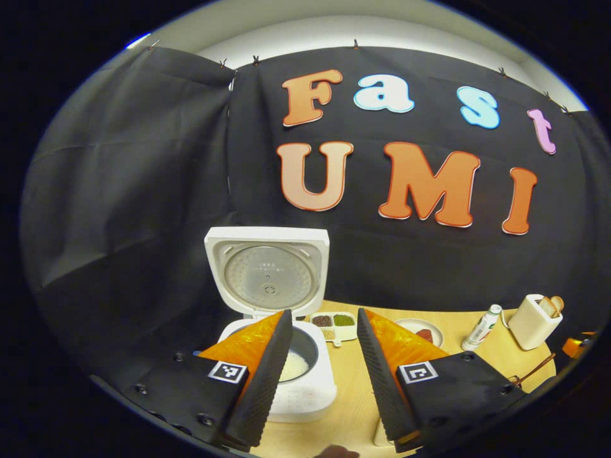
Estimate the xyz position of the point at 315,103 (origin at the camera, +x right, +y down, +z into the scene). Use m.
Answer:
(0.028, -0.601, 0.705)

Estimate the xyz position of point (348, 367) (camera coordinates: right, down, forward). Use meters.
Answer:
(0.097, 0.391, 0.384)

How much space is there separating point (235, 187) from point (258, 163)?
0.639 ft

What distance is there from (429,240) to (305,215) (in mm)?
504

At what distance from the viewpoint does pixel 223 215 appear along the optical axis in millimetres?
970

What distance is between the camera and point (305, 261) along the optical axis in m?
0.373

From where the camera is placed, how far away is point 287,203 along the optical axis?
0.880 metres

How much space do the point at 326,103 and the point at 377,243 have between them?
676mm

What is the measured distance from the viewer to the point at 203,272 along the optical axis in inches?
33.03

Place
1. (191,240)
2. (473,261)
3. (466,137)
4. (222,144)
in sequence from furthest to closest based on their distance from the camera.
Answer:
(222,144) → (191,240) → (473,261) → (466,137)

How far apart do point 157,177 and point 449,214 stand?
41.31 inches

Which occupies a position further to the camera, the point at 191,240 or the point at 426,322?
the point at 191,240

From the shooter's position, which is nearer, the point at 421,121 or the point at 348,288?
the point at 421,121

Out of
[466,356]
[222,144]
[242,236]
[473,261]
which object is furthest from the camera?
[222,144]

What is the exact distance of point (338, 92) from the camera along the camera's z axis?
647 mm

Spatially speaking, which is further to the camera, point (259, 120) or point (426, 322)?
point (259, 120)

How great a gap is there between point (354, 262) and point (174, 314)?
0.795 meters

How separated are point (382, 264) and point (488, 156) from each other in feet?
2.099

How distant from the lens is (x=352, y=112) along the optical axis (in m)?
0.648

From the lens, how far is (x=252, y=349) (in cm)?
9.3

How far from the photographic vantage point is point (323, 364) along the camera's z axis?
0.294 meters

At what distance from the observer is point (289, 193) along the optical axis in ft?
2.782

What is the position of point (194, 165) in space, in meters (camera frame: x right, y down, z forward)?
(-0.486, -0.309, 0.749)
